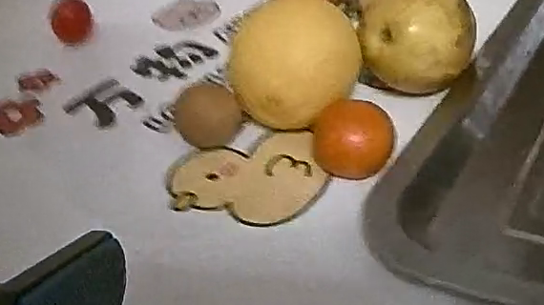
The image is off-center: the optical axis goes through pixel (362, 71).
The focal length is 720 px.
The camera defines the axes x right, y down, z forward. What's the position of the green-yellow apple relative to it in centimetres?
(2.7, -1.3, 30.3)

